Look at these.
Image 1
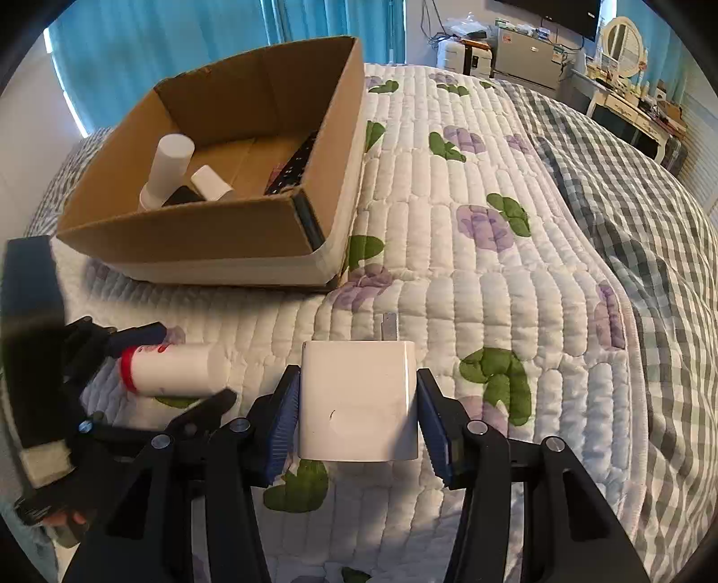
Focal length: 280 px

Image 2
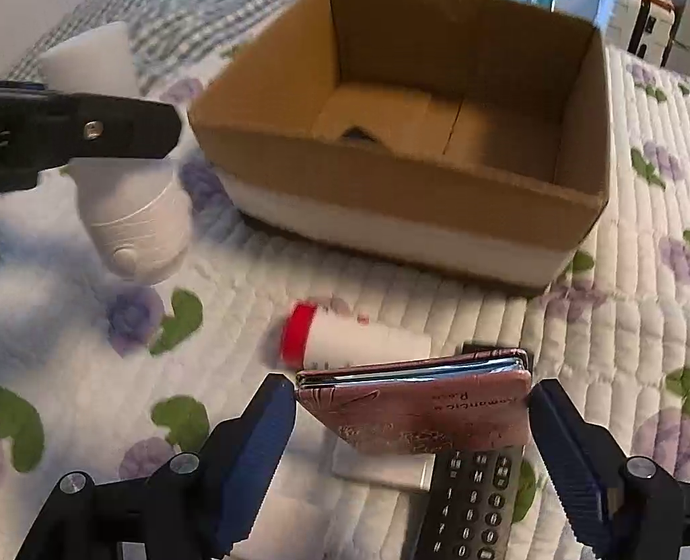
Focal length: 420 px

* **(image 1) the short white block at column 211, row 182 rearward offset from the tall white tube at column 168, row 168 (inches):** 1.1
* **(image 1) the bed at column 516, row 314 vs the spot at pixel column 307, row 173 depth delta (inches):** 1.2
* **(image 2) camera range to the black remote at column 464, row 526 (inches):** 6.3
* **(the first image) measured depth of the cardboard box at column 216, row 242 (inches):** 4.7
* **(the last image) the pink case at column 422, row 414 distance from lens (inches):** 4.9
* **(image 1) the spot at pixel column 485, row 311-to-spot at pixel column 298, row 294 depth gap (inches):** 2.1
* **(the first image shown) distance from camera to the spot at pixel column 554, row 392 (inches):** 4.1
